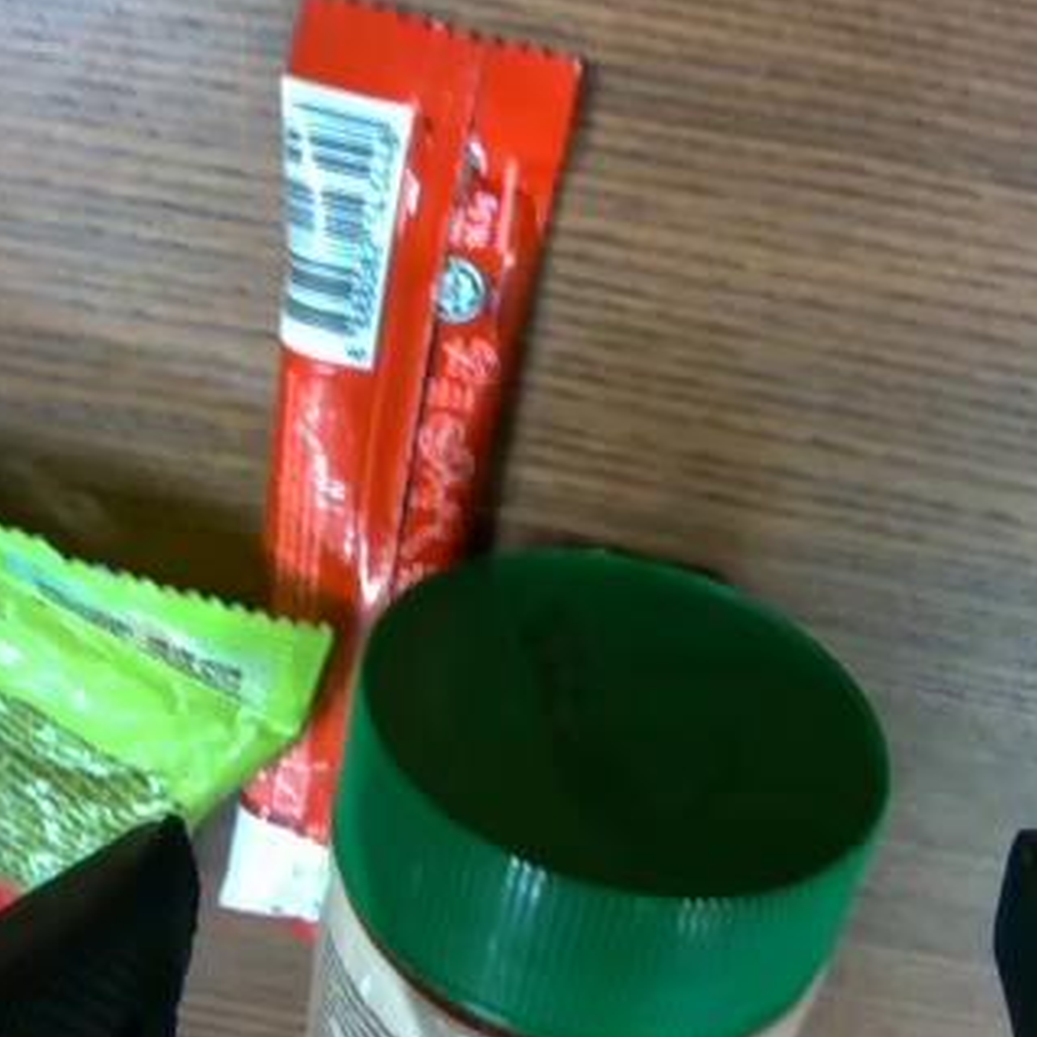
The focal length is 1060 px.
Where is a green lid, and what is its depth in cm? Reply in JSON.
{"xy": [616, 781], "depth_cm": 11.1}
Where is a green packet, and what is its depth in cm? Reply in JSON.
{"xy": [30, 700], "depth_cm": 16.2}
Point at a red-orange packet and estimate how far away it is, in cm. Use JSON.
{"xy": [427, 108], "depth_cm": 12.8}
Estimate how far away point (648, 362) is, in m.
0.147
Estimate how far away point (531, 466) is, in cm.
15.5
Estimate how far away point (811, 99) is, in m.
0.131
